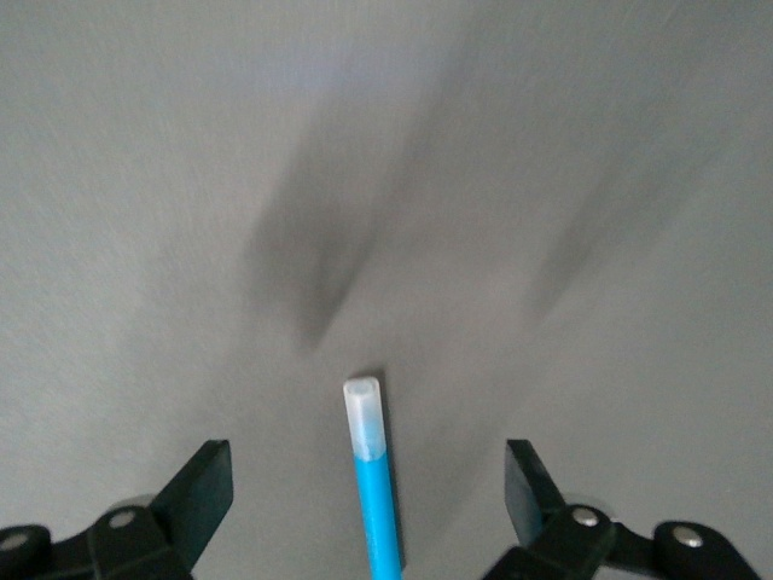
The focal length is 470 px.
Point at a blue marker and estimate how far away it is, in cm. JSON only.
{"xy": [360, 392], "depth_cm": 20.1}
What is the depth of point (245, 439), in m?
0.205
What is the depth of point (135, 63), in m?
0.147
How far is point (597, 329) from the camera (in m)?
0.215
